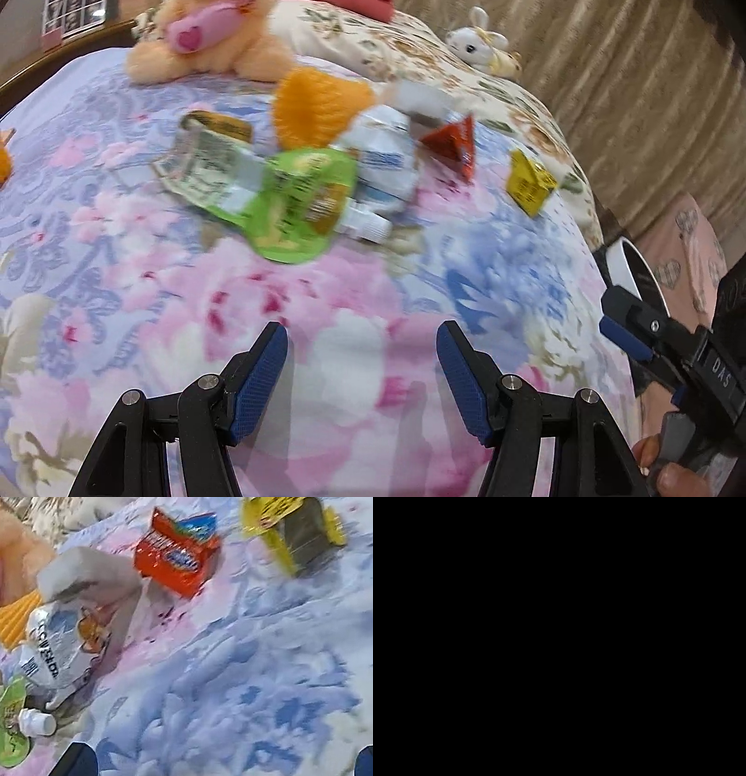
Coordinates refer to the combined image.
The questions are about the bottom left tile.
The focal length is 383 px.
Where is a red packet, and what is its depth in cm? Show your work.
Pixel: (179, 550)
Edges: (147, 531), (215, 564)
Size in pixels = sqrt((215 - 147)^2 + (564 - 531)^2) = 76 px
True size: about 5.6 cm
Distance = focal length * true size / size in pixels = 383 * 5.6 / 76 = 28.2 cm
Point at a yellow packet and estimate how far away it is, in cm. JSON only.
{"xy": [293, 524], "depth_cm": 20.2}
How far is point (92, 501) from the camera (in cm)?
73.4
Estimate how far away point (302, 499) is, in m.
0.197
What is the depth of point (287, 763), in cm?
15.2
